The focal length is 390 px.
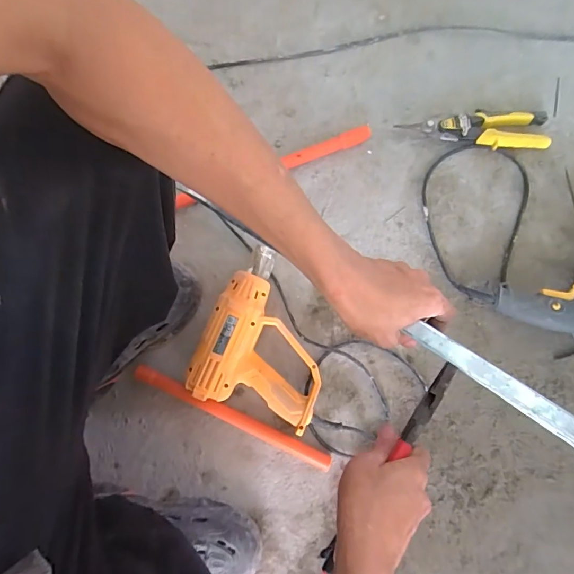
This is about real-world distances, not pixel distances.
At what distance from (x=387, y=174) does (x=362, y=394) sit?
36.8cm

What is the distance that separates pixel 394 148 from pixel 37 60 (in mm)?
575

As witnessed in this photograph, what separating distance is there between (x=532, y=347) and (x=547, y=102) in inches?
17.35

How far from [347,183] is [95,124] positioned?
47.9 centimetres

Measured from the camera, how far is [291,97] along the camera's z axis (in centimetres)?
69.8

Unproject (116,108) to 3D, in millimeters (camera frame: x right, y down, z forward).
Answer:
(-98, -103, 232)

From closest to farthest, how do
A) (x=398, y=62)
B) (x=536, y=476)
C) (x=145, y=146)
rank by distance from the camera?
(x=145, y=146) < (x=536, y=476) < (x=398, y=62)

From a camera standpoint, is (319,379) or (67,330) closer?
(67,330)

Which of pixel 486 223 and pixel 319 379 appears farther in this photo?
pixel 486 223

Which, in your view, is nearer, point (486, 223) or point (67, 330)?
point (67, 330)

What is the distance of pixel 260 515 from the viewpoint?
0.566m

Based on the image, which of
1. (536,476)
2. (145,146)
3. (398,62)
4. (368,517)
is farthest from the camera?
(398,62)

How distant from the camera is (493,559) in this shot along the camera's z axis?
537 mm

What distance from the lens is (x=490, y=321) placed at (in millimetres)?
602

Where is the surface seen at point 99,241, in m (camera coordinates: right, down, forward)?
(-0.129, -0.031, 0.277)

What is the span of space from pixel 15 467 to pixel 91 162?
0.207 metres

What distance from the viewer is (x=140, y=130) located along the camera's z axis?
0.240 meters

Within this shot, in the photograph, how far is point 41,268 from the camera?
0.267m

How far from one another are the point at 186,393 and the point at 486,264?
1.685 ft

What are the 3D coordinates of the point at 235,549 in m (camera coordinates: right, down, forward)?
(-0.068, 0.352, 0.521)

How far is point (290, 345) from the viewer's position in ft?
1.917

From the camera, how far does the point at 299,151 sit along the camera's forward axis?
0.648 meters

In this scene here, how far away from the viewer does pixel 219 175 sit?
0.259m
